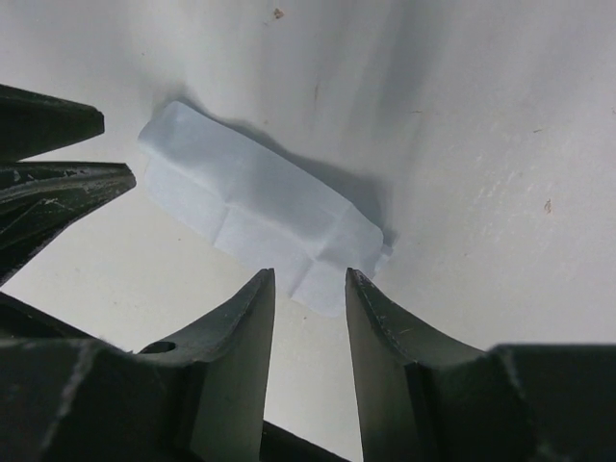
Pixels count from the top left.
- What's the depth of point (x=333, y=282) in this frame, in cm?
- 20.7 centimeters
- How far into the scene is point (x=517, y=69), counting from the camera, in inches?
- 5.7 inches
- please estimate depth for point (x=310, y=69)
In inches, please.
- 6.6 inches
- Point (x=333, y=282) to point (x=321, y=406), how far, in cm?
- 9.6 centimeters
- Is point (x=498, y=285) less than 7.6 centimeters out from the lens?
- no
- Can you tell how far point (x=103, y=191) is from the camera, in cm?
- 13.7 centimeters
